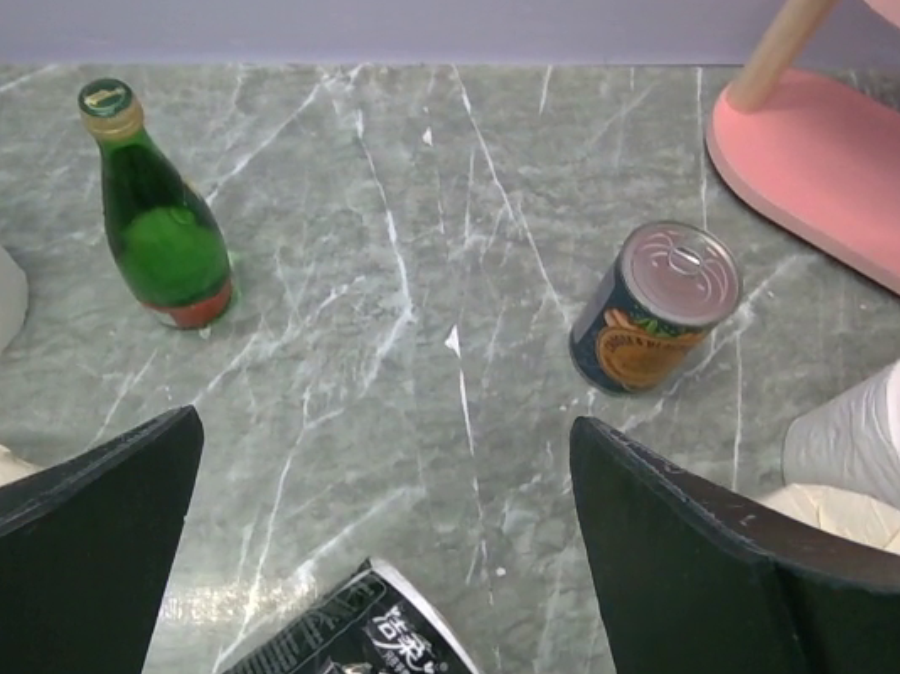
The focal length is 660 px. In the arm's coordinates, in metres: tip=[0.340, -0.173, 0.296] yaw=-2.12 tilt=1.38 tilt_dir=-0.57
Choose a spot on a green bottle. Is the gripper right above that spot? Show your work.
Green bottle: pixel (162, 230)
Where the gripper would land: (352, 582)
Error right in the image ≈ -0.120 m
Error up in the image ≈ 0.183 m
Image right, in the arm's axes = (cos(yaw), sin(yaw)) = (cos(-2.12), sin(-2.12)) = (-0.522, -0.853)
Image up, in the arm's axes = (-sin(yaw), cos(yaw)) = (0.853, -0.522)
Move = error right × image right + error up × image up = -0.120 × (-0.522, -0.853) + 0.183 × (0.853, -0.522) = (0.219, 0.007) m
Goal = tip + move = (0.340, -0.173) + (0.219, 0.007) = (0.559, -0.166) m
Distance to move = √(0.219² + 0.007²) = 0.219 m
Lined up (within 0.02 m)? 0.219 ≥ 0.02, so no
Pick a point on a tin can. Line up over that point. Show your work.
Tin can: pixel (671, 283)
Where the gripper would land: (352, 582)
Error right in the image ≈ 0.176 m
Error up in the image ≈ 0.166 m
Image right, in the arm's axes = (cos(yaw), sin(yaw)) = (cos(-2.12), sin(-2.12)) = (-0.522, -0.853)
Image up, in the arm's axes = (-sin(yaw), cos(yaw)) = (0.853, -0.522)
Move = error right × image right + error up × image up = 0.176 × (-0.522, -0.853) + 0.166 × (0.853, -0.522) = (0.050, -0.237) m
Goal = tip + move = (0.340, -0.173) + (0.050, -0.237) = (0.390, -0.410) m
Distance to move = √(0.050² + (-0.237)²) = 0.242 m
Lined up before moving (within 0.02 m)? 0.242 ≥ 0.02, so no
